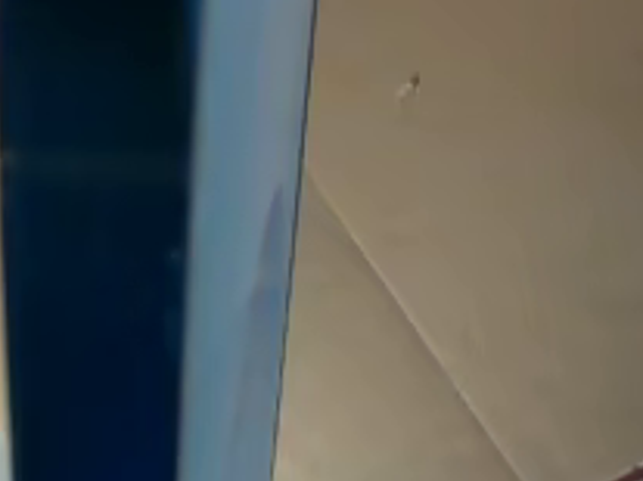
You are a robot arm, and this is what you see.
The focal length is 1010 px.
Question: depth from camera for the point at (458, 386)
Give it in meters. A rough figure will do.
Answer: about 0.96 m

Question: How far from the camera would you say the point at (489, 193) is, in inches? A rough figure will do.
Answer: about 36 in

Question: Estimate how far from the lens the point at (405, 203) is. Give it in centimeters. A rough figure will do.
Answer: about 91 cm

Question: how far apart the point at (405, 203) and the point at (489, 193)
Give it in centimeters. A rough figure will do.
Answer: about 7 cm

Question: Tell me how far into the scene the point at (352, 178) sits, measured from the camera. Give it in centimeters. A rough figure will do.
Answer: about 91 cm

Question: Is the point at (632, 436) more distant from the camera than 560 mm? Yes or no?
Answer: yes

